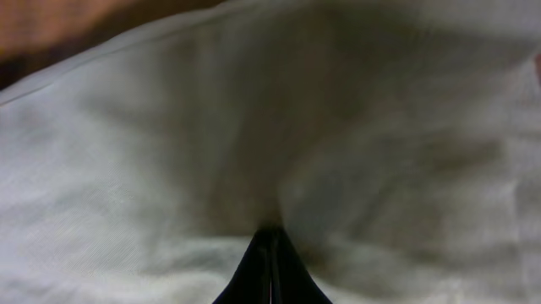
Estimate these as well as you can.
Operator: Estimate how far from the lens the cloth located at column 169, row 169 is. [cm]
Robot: 10.4
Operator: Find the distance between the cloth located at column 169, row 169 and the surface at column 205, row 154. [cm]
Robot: 1.7
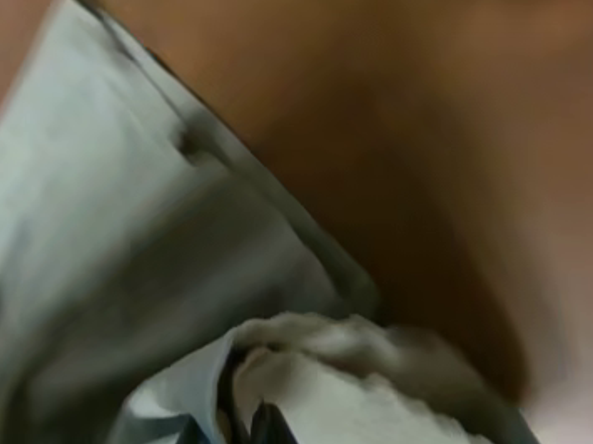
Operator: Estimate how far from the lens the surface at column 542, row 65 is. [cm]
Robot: 22.0
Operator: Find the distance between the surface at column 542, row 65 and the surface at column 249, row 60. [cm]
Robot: 12.2
